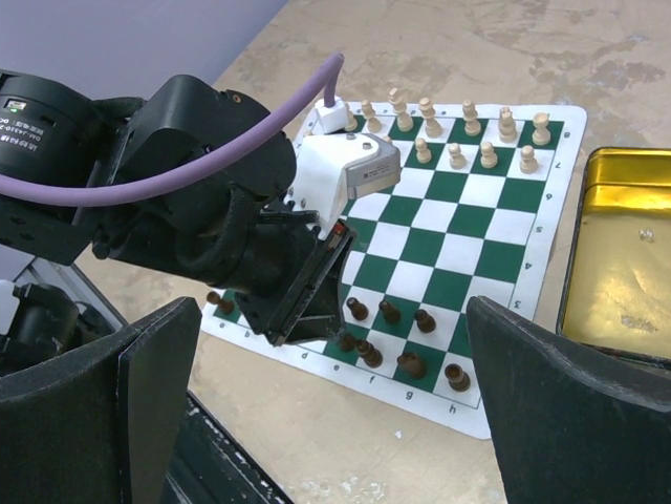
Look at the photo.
**Question:** Check whether the point at (155, 141) lies at a greater depth than the point at (349, 58). Return a boolean.
**Answer:** false

**Question:** Find the distance between the point at (144, 402) and the camera. I need it in cm.
**Answer:** That's 10.6 cm.

**Question:** I want to know how far the point at (606, 361) is from the camera. I need it in cm.
**Answer:** About 9.0 cm.

